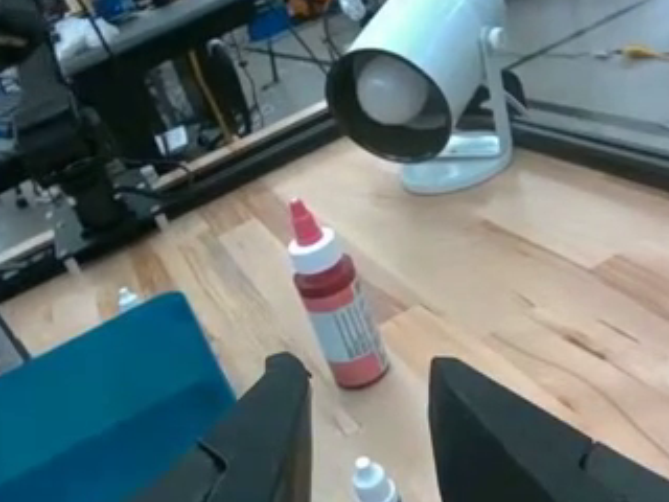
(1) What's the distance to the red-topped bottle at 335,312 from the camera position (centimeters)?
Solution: Roughly 38 cm.
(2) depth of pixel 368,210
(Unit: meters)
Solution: It's about 0.61 m away.
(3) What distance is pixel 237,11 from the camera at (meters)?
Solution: Estimated at 1.34 m.
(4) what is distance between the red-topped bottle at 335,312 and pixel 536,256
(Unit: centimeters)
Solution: roughly 17 cm
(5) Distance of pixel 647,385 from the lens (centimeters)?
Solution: 34 cm or so.
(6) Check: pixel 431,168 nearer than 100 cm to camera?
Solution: yes
